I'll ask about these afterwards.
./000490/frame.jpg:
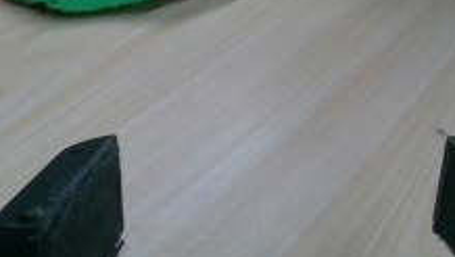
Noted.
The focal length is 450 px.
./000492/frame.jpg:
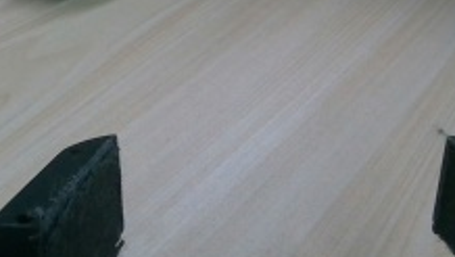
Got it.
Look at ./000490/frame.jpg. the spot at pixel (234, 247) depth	152 mm.
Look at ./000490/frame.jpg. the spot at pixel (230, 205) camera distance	162 mm.
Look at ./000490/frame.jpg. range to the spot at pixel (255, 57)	214 mm.
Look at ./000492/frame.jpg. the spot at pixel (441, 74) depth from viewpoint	203 mm.
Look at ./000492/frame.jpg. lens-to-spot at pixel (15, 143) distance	174 mm.
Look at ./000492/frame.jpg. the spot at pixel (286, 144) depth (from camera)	176 mm.
